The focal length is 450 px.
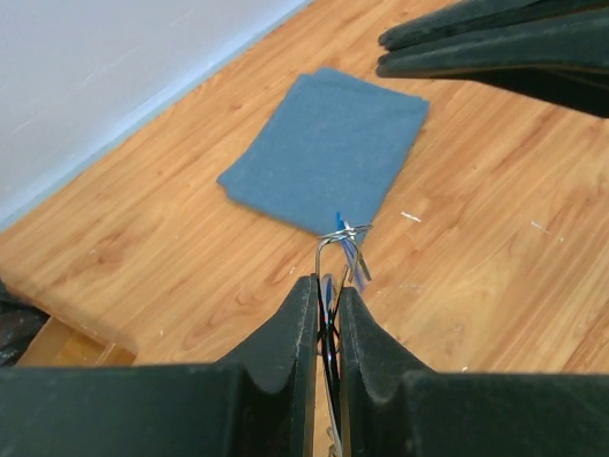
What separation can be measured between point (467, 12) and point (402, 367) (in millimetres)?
79

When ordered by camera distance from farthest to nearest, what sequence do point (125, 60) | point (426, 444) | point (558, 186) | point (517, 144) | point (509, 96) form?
point (125, 60) > point (509, 96) > point (517, 144) > point (558, 186) > point (426, 444)

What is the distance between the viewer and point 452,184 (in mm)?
553

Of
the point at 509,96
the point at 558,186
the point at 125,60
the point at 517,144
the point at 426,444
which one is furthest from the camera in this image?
the point at 125,60

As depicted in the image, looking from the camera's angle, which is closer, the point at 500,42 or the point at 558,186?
the point at 500,42

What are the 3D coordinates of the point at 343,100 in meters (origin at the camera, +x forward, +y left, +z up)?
(0.631, -0.056, 0.179)

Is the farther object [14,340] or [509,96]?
[509,96]

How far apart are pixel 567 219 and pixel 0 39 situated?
2.275 ft

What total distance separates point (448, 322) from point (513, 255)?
0.11m

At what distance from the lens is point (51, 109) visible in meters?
0.63

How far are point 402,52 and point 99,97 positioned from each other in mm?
652

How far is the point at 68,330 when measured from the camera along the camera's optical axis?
0.53 meters

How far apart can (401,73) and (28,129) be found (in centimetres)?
64.9

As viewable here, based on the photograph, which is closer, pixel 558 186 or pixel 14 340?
pixel 14 340

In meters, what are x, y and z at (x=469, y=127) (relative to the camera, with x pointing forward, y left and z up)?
(0.593, -0.221, 0.135)

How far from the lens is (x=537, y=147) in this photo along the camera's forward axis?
558 mm

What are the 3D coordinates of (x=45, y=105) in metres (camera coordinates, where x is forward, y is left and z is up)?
(0.621, 0.346, 0.164)

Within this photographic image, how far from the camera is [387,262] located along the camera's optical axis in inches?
20.36

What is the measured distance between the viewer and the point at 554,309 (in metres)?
0.46

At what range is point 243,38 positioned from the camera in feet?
2.50

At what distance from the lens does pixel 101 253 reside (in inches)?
23.46

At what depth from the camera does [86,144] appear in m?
0.69

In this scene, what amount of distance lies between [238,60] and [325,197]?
32.4 cm
